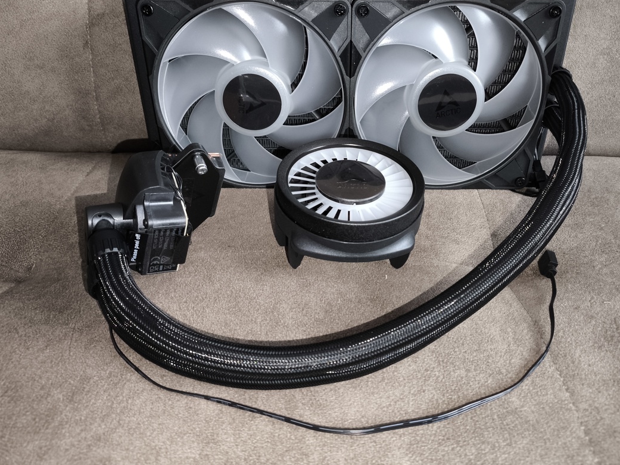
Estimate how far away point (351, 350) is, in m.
0.271
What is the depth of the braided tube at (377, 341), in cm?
31.4
